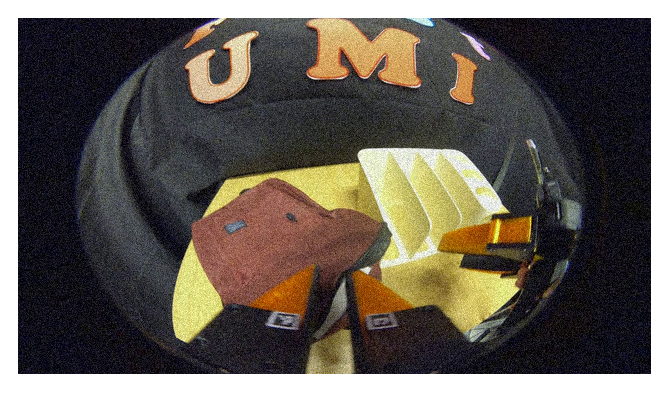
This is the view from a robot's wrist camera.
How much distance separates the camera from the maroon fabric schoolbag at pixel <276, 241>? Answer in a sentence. It's about 33.6 cm away.
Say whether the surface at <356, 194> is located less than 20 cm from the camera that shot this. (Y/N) N.
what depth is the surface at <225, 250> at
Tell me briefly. About 29.0 cm.
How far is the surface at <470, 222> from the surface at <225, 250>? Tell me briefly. Just about 56.5 cm.
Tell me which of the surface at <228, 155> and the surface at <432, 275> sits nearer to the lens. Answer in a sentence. The surface at <432, 275> is in front.
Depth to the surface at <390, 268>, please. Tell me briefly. Roughly 31.5 cm from the viewpoint.
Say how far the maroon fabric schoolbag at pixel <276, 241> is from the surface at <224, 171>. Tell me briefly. About 48.8 cm.
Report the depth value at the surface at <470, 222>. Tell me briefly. Estimated at 30.8 cm.
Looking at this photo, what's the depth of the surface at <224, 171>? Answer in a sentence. The camera is 60.1 cm from the surface at <224, 171>.
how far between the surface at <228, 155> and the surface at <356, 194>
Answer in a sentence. My estimate is 51.5 cm.
